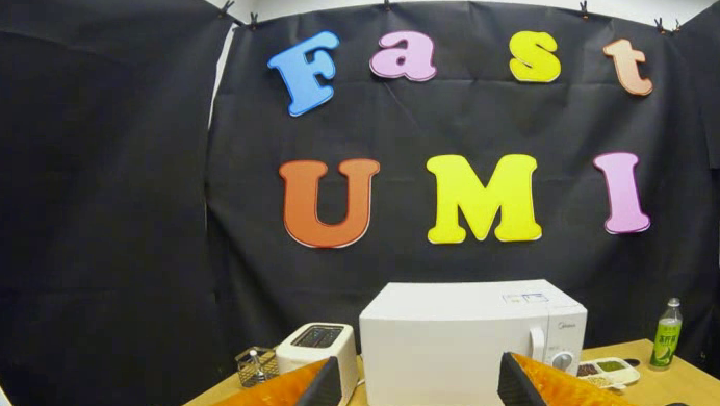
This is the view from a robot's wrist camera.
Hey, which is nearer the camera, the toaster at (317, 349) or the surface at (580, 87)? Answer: the toaster at (317, 349)
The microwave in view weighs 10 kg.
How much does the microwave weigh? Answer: The microwave weighs 10 kg.
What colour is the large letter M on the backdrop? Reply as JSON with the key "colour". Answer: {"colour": "yellow"}
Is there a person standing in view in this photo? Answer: No, there is no person in view.
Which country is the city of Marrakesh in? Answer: Marrakesh is in Morocco.
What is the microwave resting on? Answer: The microwave is resting on a light wooden tabletop.
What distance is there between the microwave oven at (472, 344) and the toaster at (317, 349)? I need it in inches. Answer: 10.9 inches
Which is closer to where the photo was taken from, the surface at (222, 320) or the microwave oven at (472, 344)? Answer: the microwave oven at (472, 344)
